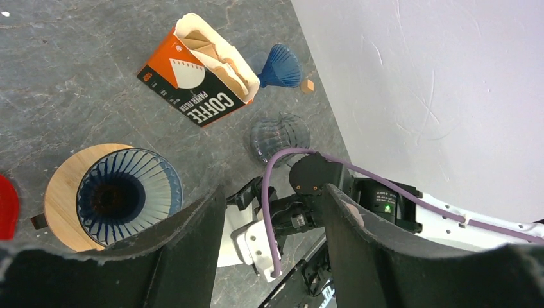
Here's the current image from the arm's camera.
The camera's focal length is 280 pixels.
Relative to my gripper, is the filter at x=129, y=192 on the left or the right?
Left for the filter at x=129, y=192.

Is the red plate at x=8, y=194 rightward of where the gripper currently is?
Nope.

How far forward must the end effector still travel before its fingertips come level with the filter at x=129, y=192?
Estimated 8.5 centimeters.

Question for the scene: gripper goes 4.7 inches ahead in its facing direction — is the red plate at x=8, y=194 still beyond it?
Nope.

